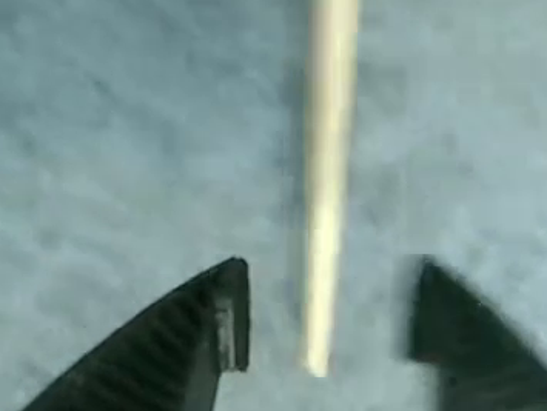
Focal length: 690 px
Operator: Can you tell how far the point at 298,126 is from the camera?
Robot: 14 cm
Operator: does the point at 3,225 exceed 8 cm in distance from the camera
Robot: yes
Operator: Say the depth of the point at 147,106.
Robot: 14 cm
Operator: From the camera, how far is the point at 385,259?
Robot: 15 cm
Operator: Need to know the nearer one: the point at 521,240 or the point at 159,374.
Robot: the point at 159,374
Operator: Now find how far the point at 298,126 is from the point at 147,106.
Robot: 3 cm
